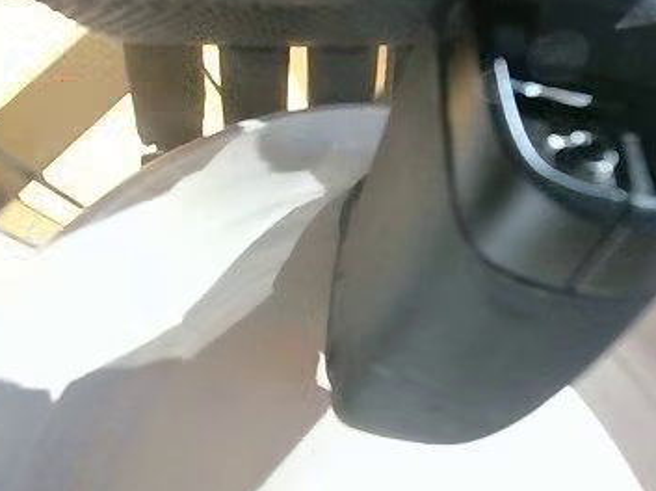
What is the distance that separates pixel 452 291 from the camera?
0.204 ft

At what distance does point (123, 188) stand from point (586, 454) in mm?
114

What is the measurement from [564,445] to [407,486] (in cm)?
4.1

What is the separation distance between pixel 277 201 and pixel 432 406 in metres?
0.047

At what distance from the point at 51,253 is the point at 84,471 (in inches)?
1.45

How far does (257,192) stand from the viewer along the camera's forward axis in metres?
0.107

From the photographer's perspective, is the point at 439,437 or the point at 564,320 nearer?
the point at 564,320

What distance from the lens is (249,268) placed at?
0.360ft

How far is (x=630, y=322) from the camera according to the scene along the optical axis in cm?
6.2

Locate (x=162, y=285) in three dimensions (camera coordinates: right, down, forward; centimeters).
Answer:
(-3.0, 0.7, 10.3)

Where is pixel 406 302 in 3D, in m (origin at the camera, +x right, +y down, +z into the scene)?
(0.009, 0.007, 0.069)

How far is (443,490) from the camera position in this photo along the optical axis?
11.7 cm

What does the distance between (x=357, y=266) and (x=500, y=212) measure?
3.2cm

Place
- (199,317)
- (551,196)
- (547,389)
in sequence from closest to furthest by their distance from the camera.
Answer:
(551,196), (547,389), (199,317)

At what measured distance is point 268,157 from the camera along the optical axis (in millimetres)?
107

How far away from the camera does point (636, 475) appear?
13.2 cm

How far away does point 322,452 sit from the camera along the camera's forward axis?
10.9cm

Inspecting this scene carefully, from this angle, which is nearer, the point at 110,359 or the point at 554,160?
the point at 554,160

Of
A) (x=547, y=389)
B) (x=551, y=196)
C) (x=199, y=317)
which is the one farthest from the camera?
(x=199, y=317)

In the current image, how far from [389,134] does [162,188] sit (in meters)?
0.047

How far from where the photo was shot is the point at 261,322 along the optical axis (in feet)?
0.363

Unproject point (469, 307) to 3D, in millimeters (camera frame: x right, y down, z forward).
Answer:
(15, 7, 64)
